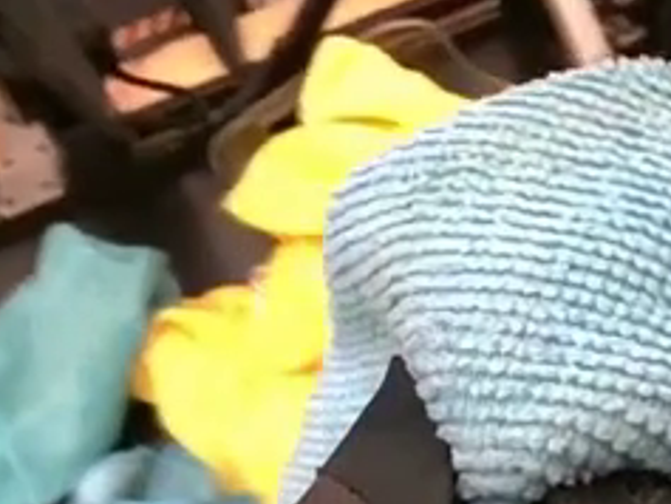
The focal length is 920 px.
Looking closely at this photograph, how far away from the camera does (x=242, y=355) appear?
53.8 cm

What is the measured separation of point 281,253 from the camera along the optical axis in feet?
1.652

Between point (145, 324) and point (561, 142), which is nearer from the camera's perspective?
point (561, 142)

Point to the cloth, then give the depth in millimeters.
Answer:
(652,307), 84 millimeters

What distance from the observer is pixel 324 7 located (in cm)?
67.5

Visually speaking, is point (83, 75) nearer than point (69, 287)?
Yes

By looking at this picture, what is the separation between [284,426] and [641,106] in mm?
418

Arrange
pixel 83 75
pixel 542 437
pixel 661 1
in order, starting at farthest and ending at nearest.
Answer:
pixel 661 1, pixel 83 75, pixel 542 437

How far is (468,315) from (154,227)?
1.990ft

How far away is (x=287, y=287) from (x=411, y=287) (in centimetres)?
40.4

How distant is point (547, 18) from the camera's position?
69.4 cm

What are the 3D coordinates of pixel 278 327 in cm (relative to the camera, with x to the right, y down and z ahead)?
(-3.1, 4.2, 51.3)

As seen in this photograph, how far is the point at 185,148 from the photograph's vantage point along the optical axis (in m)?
0.715

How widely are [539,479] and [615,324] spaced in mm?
17

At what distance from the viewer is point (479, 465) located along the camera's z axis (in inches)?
3.08

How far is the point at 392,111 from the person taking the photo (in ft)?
1.612

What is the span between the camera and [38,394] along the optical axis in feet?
1.844

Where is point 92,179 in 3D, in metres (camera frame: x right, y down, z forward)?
(-0.184, -0.055, 0.703)
